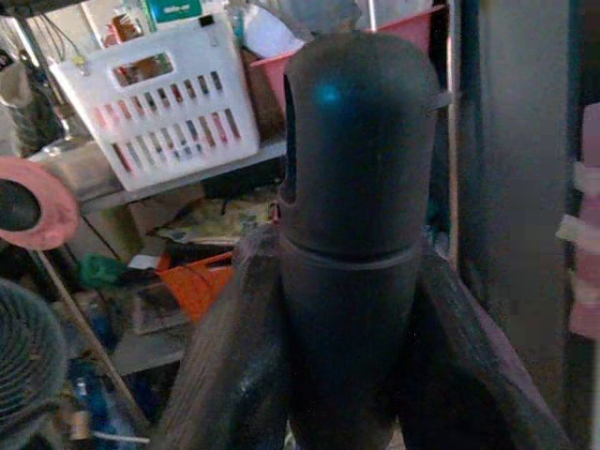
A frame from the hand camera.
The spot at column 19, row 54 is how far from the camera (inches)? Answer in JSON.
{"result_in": 32.2}

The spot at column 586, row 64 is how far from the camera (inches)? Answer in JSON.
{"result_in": 16.8}

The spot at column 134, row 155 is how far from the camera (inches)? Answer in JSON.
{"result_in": 23.4}

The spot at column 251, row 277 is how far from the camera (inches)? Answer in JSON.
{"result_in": 2.6}

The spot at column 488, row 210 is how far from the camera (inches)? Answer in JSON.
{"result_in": 28.3}

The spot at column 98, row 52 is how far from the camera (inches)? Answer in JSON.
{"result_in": 20.6}

